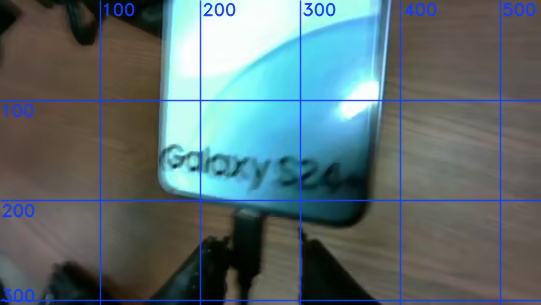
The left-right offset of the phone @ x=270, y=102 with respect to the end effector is 0.1 cm to the right.
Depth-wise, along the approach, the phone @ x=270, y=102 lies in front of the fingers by 0.9 cm.
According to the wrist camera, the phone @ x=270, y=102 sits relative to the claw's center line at 5.0 cm up.
